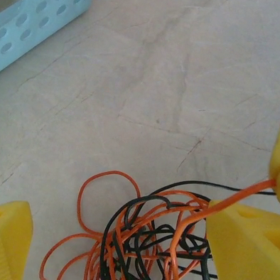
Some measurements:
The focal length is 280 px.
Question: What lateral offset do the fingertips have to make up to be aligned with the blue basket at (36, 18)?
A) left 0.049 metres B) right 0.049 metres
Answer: A

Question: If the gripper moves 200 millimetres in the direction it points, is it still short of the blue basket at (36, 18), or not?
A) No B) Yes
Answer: A

